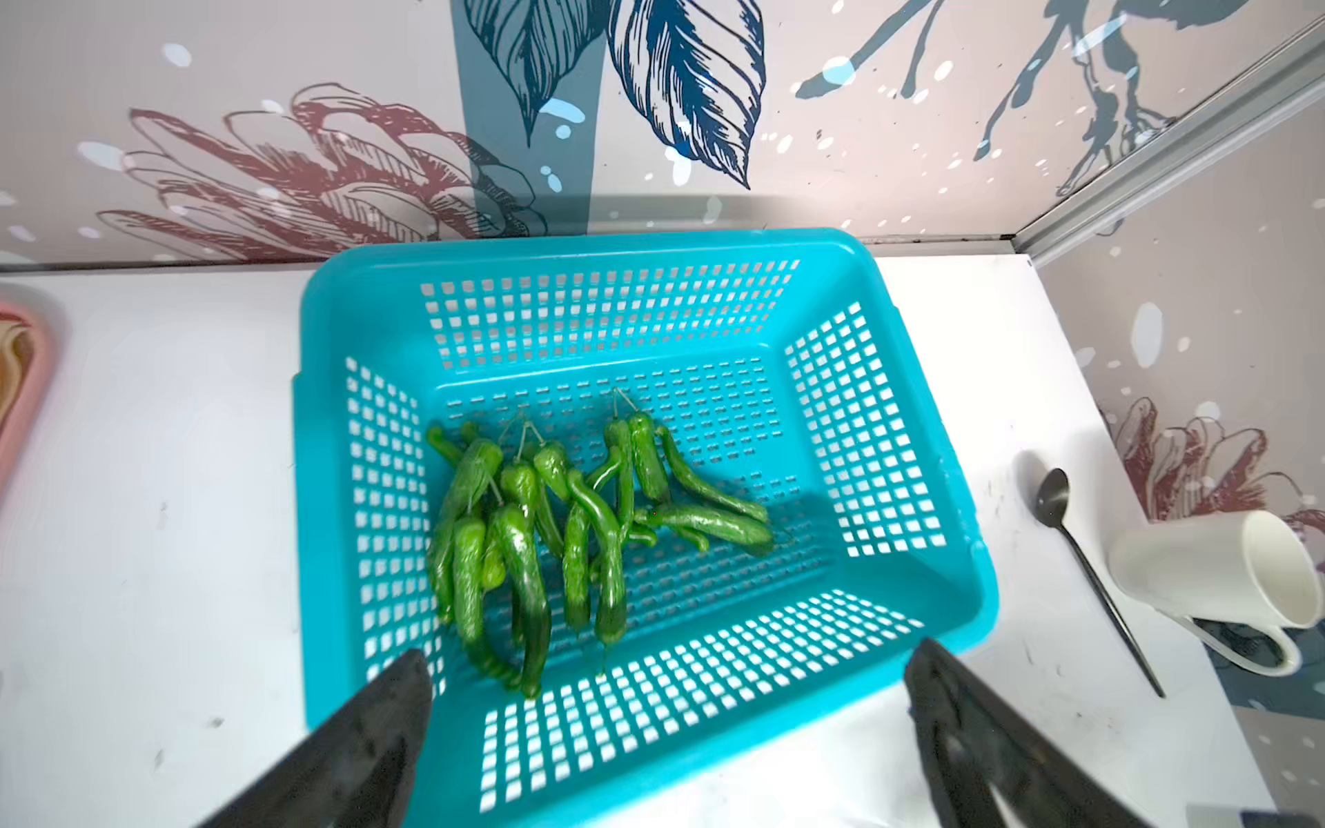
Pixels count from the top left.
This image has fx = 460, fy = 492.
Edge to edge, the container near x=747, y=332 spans 36 cm.
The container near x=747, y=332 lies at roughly 39 cm from the camera.
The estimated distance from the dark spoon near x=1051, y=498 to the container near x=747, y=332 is 33 cm.
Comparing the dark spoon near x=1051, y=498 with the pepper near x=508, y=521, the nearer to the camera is the pepper.
